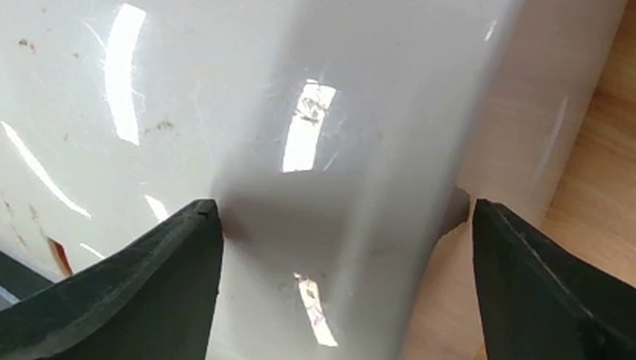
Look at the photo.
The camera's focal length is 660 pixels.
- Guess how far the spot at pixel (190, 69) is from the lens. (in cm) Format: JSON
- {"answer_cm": 14.9}
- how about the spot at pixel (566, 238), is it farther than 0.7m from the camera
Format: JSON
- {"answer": false}
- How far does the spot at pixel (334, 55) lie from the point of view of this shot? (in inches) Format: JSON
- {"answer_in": 5.2}
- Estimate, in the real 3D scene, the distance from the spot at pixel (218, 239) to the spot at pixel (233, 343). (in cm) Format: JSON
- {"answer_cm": 3.6}
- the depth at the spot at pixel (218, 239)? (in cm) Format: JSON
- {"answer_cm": 14.2}
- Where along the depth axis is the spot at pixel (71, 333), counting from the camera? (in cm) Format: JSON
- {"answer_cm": 7.7}
